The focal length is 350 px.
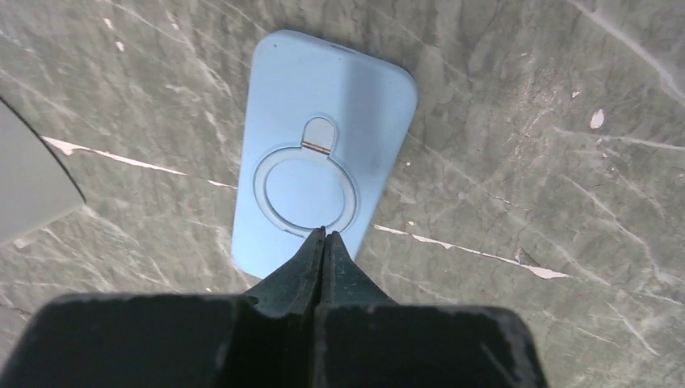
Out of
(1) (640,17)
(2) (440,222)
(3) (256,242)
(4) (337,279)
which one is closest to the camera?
(4) (337,279)

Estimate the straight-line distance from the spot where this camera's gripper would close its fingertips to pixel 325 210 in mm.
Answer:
39

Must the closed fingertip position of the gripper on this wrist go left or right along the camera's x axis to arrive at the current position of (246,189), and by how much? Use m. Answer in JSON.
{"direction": "left", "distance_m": 0.046}

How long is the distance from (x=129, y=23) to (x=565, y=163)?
0.715 ft

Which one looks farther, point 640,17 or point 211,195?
point 211,195

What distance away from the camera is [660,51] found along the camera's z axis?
5.10 inches

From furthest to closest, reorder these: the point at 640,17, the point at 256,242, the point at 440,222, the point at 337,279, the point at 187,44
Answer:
1. the point at 256,242
2. the point at 440,222
3. the point at 187,44
4. the point at 640,17
5. the point at 337,279

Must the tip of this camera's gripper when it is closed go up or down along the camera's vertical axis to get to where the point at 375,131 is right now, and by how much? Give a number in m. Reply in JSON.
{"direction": "up", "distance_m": 0.047}

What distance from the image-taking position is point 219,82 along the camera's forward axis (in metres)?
0.175

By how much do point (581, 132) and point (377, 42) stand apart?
0.097m

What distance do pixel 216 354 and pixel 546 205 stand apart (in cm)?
18.0

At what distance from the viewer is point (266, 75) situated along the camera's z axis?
15.6 cm

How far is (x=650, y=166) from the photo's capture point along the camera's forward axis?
0.496 feet

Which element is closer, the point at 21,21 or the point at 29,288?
the point at 21,21

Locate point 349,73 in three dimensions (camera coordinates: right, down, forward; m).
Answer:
(0.003, -0.052, 0.147)

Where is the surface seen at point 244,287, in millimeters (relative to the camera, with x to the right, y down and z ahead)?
(-71, 67, 255)

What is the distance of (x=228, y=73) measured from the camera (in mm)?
171

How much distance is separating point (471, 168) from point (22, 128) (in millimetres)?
268

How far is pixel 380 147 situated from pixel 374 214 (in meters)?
0.048

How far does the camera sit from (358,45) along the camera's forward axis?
152 millimetres

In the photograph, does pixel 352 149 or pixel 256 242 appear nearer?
pixel 352 149

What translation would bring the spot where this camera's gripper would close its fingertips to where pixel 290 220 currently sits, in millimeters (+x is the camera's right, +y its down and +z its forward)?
(-23, -4, 47)

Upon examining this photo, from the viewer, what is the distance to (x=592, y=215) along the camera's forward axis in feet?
0.554

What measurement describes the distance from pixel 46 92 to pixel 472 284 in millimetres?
276

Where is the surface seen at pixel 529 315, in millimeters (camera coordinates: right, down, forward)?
(115, 73, 211)

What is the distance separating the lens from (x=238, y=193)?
0.196m

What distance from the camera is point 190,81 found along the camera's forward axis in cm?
17.8
